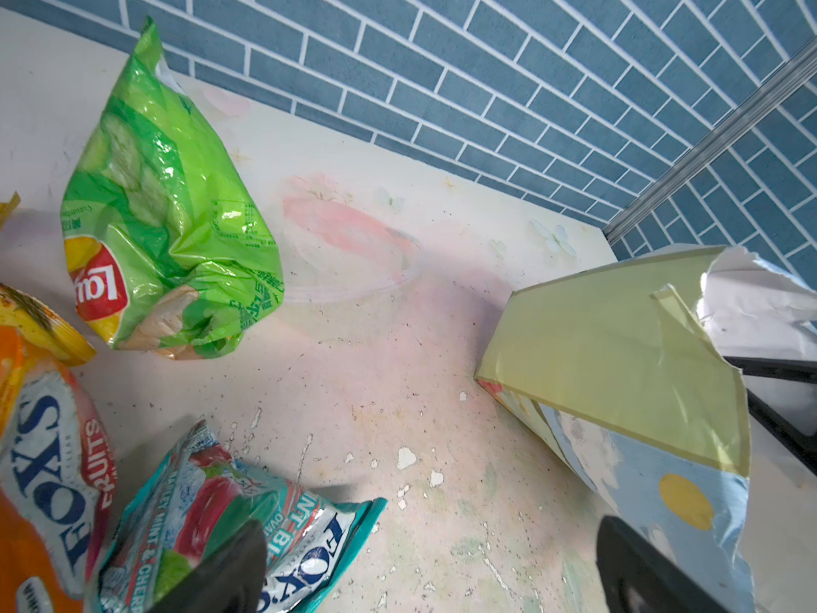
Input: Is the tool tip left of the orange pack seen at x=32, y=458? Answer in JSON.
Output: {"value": false}
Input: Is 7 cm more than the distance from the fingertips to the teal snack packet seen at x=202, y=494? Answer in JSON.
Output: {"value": false}
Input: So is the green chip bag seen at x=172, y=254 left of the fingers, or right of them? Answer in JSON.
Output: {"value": "left"}
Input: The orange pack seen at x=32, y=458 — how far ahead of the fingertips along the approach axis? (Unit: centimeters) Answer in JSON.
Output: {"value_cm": 4.6}
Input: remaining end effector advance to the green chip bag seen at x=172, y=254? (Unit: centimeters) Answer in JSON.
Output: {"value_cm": 14.3}
